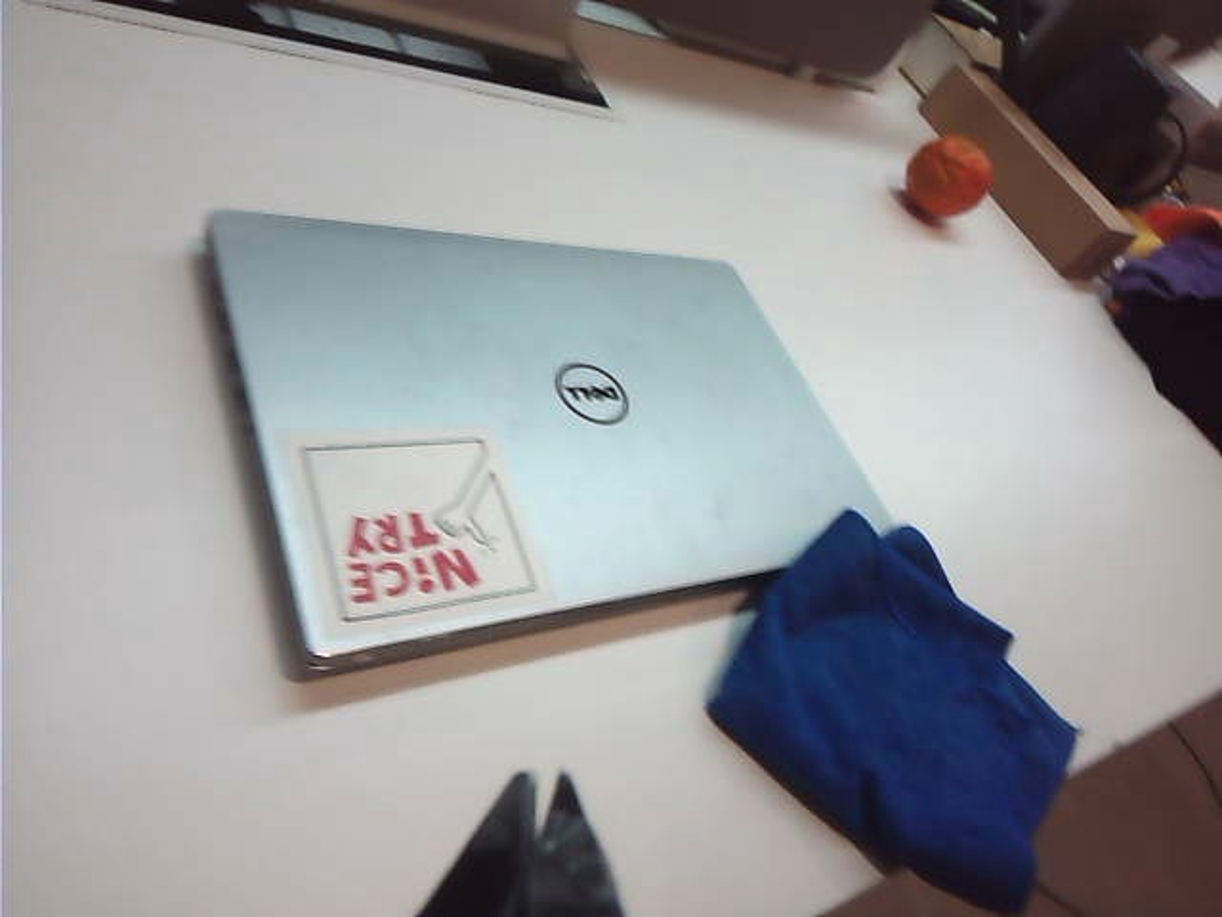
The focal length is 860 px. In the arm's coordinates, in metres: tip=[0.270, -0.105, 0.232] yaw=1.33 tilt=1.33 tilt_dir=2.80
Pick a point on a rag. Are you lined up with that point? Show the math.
Rag: pixel (898, 707)
Where the gripper would land if it went straight down: below the picture
Offset right in the picture ≈ 0.233 m
Offset up in the picture ≈ 0.175 m
Picture right, in the arm's axes = (cos(yaw), sin(yaw)) = (cos(1.33), sin(1.33)) = (0.238, 0.971)
Picture up, in the arm's axes = (-sin(yaw), cos(yaw)) = (-0.971, 0.238)
Move = offset right × picture right + offset up × picture up = 0.233 × (0.238, 0.971) + 0.175 × (-0.971, 0.238) = (-0.114, 0.268) m
Goal = tip + move = (0.270, -0.105) + (-0.114, 0.268) = (0.156, 0.163) m
Length of the move = √((-0.114)² + 0.268²) = 0.291 m
Lined up (within 0.02 m)? 0.291 ≥ 0.02, so no
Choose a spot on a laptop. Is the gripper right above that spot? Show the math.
Laptop: pixel (526, 419)
Where the gripper would land if it went straight down: below the picture
Offset right in the picture ≈ 0.032 m
Offset up in the picture ≈ 0.264 m
Picture right, in the arm's axes = (cos(yaw), sin(yaw)) = (cos(1.33), sin(1.33)) = (0.238, 0.971)
Picture up, in the arm's axes = (-sin(yaw), cos(yaw)) = (-0.971, 0.238)
Move = offset right × picture right + offset up × picture up = 0.032 × (0.238, 0.971) + 0.264 × (-0.971, 0.238) = (-0.249, 0.094) m
Goal = tip + move = (0.270, -0.105) + (-0.249, 0.094) = (0.021, -0.011) m
Length of the move = √((-0.249)² + 0.094²) = 0.266 m
Lined up (within 0.02 m)? 0.266 ≥ 0.02, so no
